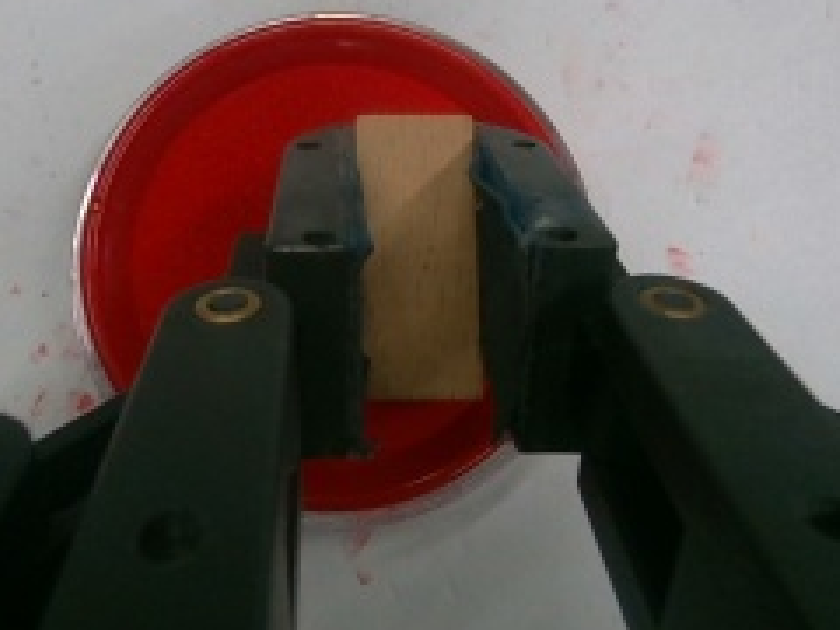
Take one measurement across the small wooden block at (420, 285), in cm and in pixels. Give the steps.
Real span ≈ 3.8 cm
Opposite edges: (414, 118), (425, 398)
Span in the image = sqrt((425 - 414)^2 + (398 - 118)^2) = 280 px
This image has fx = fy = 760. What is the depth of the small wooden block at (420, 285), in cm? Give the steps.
Depth = focal length * real span / span in the image = 760 * 3.8 / 280 = 10.3 cm
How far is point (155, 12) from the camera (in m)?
0.136
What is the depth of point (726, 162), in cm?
13.2
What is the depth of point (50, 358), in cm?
12.4
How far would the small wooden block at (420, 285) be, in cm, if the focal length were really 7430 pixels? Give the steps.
Depth = focal length * real span / span in the image = 7430 * 3.8 / 280 = 100.8 cm
